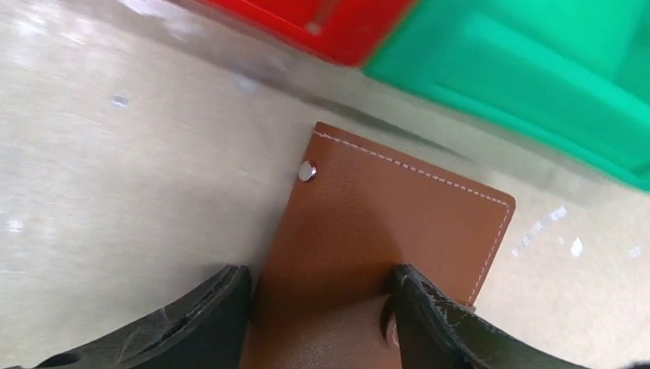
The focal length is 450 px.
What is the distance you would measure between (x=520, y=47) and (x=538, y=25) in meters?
0.063

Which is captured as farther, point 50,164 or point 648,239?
point 648,239

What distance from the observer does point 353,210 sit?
5.65 inches

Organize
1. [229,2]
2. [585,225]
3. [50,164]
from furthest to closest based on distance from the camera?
[585,225]
[50,164]
[229,2]

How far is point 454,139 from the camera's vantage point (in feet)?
0.537

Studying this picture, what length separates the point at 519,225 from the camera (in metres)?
0.181

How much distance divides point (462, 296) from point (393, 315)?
29 mm

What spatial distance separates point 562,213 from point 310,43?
0.138 metres

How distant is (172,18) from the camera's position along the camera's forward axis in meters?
0.129

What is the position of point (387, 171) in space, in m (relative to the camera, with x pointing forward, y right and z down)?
(0.143, 0.020, -0.004)

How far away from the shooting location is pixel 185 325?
91mm

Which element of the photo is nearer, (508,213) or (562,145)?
(562,145)

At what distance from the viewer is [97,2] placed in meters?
0.124

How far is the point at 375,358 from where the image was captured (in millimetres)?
155

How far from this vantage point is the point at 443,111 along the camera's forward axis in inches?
6.28

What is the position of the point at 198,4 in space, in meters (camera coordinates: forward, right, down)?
(0.130, -0.036, -0.051)

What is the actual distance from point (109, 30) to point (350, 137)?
0.241ft

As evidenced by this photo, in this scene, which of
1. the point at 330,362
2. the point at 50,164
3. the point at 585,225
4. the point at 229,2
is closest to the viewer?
the point at 229,2

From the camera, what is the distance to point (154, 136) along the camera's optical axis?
135 mm

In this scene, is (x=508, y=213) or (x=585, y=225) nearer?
(x=508, y=213)

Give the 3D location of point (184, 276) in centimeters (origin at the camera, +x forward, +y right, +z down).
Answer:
(14.8, -4.6, 3.0)

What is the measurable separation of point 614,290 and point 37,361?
0.239m

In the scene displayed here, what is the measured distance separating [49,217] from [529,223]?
17.3 centimetres
